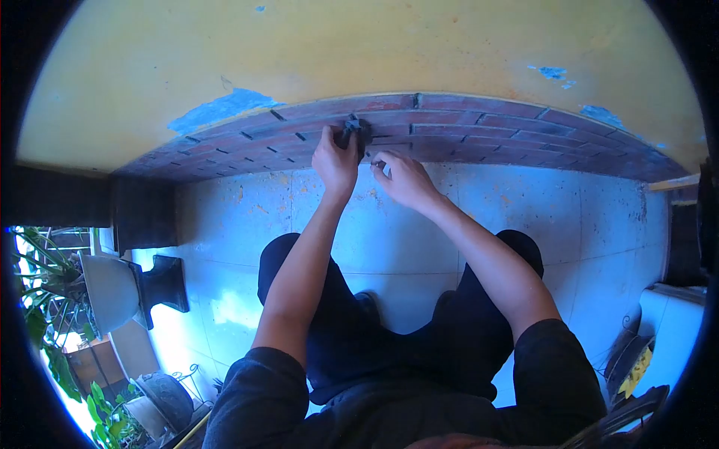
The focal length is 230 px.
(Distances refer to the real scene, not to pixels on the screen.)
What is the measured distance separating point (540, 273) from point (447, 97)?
403 mm

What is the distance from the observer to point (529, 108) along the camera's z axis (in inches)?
11.89

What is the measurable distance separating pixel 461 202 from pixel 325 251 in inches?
21.07

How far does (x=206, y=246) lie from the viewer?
89.1cm

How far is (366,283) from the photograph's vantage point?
78.1 centimetres

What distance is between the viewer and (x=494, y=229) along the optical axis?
70.3 centimetres

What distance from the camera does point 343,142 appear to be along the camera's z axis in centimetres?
42.8

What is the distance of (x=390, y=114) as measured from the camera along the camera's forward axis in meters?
0.409

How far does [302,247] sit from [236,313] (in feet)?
2.624

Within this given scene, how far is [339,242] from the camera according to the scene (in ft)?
2.664

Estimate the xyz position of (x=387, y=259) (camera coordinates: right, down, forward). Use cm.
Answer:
(8.0, 14.3, 75.6)

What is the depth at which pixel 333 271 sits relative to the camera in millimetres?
502

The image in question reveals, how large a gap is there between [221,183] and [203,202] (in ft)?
0.455

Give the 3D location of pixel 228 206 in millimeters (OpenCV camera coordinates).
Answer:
(-579, -43, 873)

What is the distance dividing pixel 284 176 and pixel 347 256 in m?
0.389

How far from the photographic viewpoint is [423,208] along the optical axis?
387 mm

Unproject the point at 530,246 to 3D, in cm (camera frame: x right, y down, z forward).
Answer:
(34.6, 6.2, 38.3)
